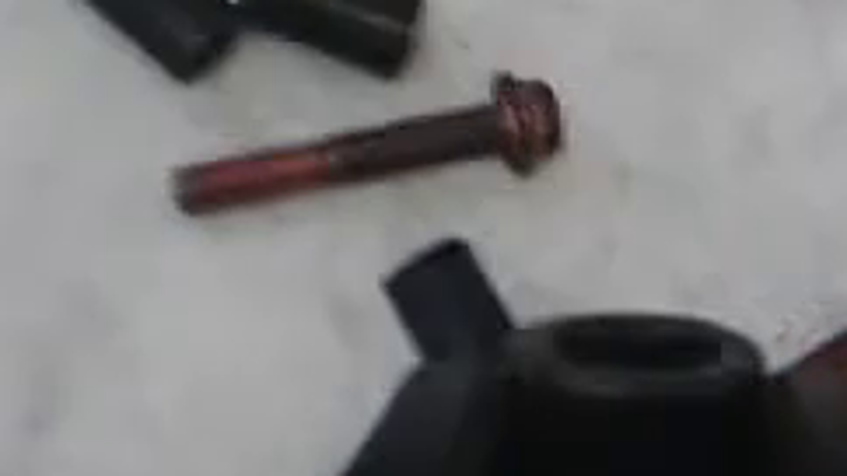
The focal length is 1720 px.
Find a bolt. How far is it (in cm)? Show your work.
Position in the image: (519, 131)
Edge pixels: (181, 168), (562, 119)
Size in the image = sqrt((562 - 181)**2 + (168 - 119)**2) = 384 px
Real size ~ 7.2 cm
Distance from the camera = focal length * real size / size in the image = 1720 * 7.2 / 384 = 32.2 cm
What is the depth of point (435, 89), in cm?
34.7
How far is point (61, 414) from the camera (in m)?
0.30
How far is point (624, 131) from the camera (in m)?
0.35
